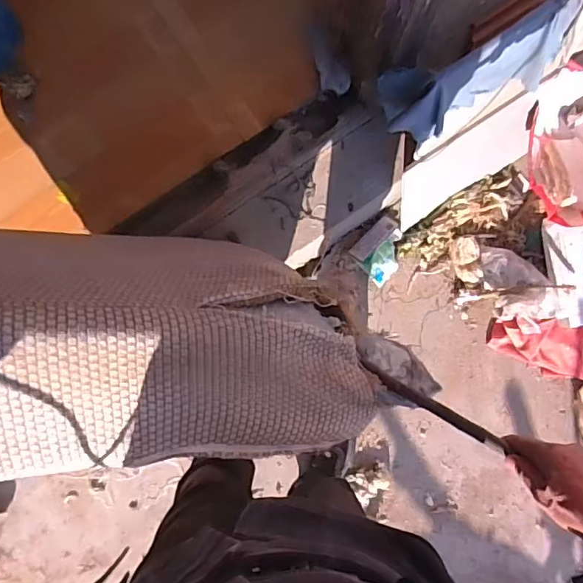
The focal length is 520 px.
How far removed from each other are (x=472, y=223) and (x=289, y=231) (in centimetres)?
48.0

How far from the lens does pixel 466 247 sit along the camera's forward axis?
126.9 cm

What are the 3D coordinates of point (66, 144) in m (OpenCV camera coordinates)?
(-0.450, -0.291, 1.115)

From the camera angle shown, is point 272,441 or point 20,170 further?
point 20,170

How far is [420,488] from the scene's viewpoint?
1304 mm

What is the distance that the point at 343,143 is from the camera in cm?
111.6

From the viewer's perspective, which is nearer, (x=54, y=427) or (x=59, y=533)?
(x=54, y=427)

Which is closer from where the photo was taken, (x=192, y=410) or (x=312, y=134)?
(x=192, y=410)

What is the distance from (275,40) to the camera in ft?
3.599

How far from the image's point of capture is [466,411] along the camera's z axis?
4.275 ft

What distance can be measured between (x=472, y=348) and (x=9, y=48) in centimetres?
113.1

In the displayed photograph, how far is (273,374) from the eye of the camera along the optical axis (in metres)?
0.586

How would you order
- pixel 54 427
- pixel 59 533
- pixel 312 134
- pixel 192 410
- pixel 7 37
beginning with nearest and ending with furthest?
pixel 54 427, pixel 192 410, pixel 7 37, pixel 312 134, pixel 59 533

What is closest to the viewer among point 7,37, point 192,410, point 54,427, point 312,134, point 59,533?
point 54,427

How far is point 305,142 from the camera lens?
1.080 metres

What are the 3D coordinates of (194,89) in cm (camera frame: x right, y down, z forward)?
(-19.4, -40.9, 112.0)

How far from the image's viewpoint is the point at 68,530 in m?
1.265

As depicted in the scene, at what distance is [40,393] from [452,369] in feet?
3.418

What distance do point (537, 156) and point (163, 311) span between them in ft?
3.089

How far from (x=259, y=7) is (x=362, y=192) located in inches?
16.34

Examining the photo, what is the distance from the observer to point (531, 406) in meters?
1.304

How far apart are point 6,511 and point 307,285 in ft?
3.610

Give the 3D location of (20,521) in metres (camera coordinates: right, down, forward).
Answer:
(-0.656, 0.562, 1.269)
